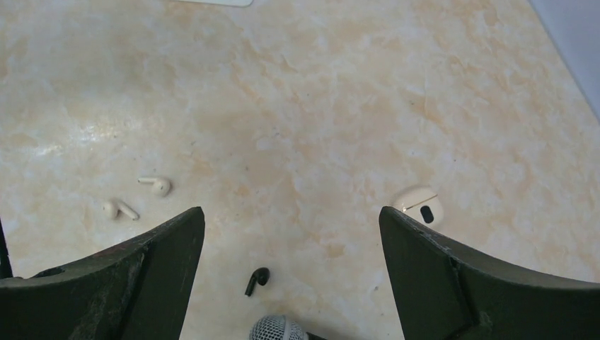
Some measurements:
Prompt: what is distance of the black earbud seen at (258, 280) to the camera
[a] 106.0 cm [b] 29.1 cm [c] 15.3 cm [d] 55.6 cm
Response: b

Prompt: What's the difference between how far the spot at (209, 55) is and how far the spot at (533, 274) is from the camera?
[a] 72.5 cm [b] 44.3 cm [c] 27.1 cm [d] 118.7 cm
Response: c

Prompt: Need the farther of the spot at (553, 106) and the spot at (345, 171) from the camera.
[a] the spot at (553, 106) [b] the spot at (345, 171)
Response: a

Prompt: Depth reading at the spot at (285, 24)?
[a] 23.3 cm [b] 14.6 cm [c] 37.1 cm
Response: c

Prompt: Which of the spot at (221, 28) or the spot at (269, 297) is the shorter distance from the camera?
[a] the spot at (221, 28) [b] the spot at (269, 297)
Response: b

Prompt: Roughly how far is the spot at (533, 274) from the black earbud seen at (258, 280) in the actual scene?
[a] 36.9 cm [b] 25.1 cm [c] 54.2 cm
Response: b

